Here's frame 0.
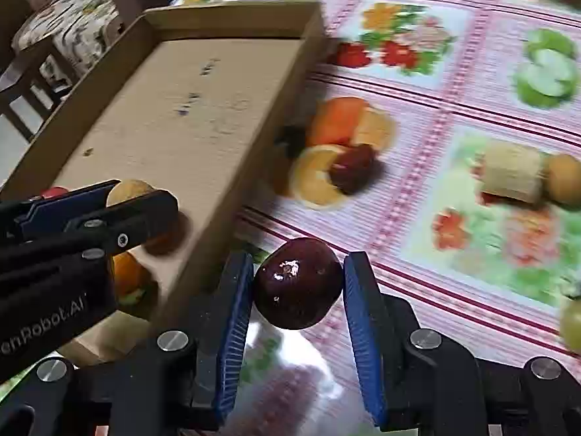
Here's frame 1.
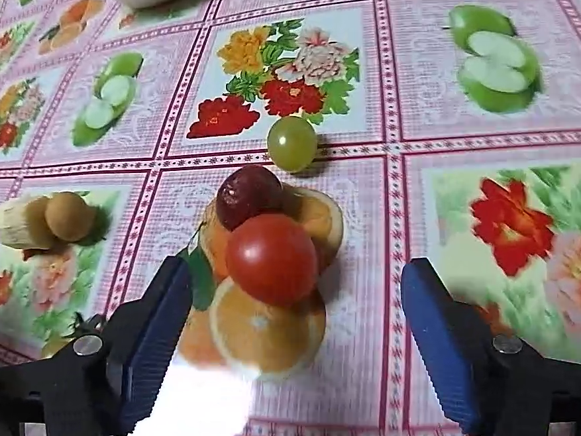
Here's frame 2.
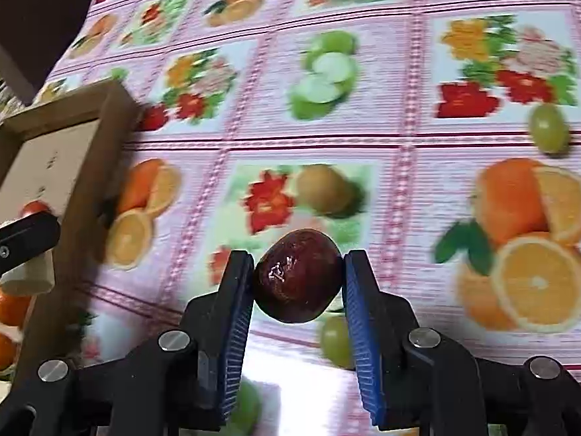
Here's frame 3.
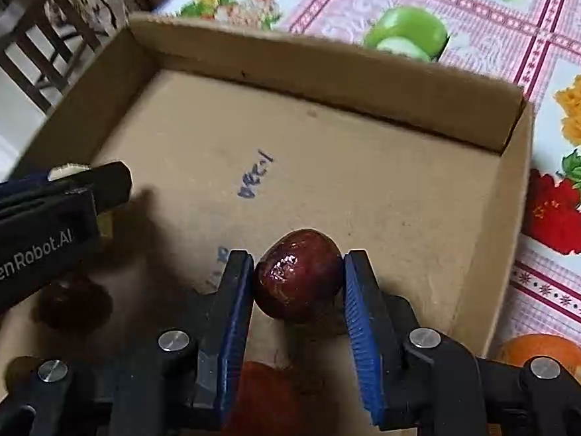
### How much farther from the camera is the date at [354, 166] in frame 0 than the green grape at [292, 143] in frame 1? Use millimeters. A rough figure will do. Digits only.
49

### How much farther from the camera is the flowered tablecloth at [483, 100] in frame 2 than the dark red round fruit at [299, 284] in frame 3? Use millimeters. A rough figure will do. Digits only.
112

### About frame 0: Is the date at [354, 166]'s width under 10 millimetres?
no

